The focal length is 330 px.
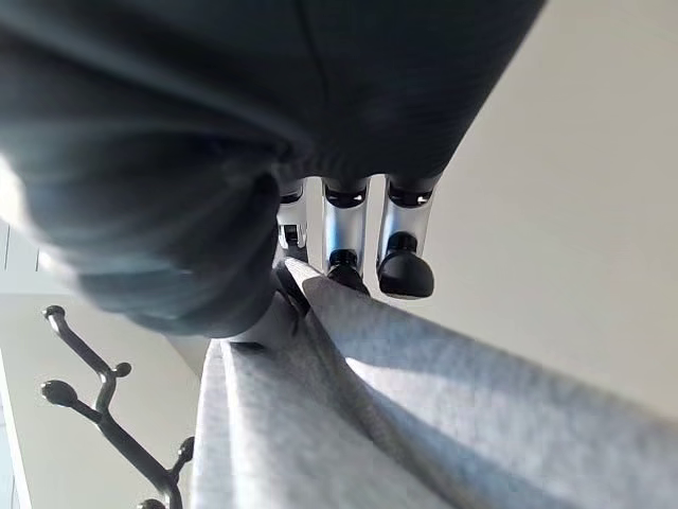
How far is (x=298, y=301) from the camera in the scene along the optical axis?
0.108 m

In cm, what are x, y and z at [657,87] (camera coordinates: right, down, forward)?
(44.2, -24.2, 43.3)

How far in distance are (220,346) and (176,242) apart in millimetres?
46

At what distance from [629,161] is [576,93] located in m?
0.121

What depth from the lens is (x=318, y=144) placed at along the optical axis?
76mm

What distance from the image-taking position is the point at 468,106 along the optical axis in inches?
2.87

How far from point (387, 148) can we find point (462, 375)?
5.7 cm

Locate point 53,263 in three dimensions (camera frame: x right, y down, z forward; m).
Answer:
(-0.049, -0.001, 0.061)

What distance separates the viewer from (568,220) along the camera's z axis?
50.4cm

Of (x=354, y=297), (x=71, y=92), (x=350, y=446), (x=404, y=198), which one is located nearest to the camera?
(x=71, y=92)

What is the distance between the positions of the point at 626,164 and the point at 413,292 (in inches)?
20.43

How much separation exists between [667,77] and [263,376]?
2.103 feet

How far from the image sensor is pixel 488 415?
6.4 centimetres

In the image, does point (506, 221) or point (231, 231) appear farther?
point (506, 221)

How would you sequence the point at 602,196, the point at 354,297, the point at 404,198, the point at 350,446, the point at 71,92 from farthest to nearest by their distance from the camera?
the point at 602,196 → the point at 404,198 → the point at 354,297 → the point at 350,446 → the point at 71,92

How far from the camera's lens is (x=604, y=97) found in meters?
0.465

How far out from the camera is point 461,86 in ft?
0.214

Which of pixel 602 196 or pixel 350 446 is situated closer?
pixel 350 446

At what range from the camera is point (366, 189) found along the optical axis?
143 millimetres

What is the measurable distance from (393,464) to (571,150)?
0.592 meters

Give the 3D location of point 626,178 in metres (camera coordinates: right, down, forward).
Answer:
(0.423, -0.128, 0.464)

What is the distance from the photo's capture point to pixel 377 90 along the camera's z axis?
0.063 metres

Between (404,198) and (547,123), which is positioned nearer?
(404,198)
